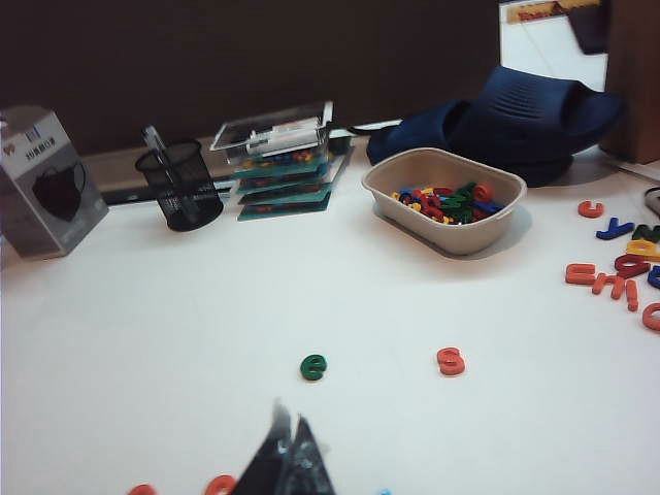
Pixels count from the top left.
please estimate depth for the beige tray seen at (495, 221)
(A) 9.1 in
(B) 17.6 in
B

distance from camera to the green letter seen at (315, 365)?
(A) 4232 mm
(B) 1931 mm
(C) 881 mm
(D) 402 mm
D

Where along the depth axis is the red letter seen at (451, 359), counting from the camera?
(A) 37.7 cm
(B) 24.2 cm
A

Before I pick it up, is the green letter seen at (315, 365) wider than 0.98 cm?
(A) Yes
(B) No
A

